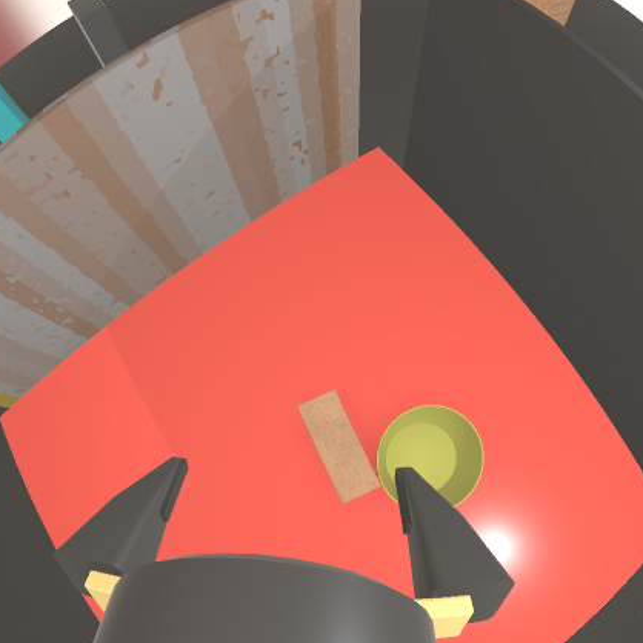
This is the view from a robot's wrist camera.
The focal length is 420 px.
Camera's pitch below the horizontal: 72°
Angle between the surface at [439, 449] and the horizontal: 0°
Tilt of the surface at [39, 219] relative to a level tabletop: 90°
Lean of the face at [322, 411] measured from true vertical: 90°
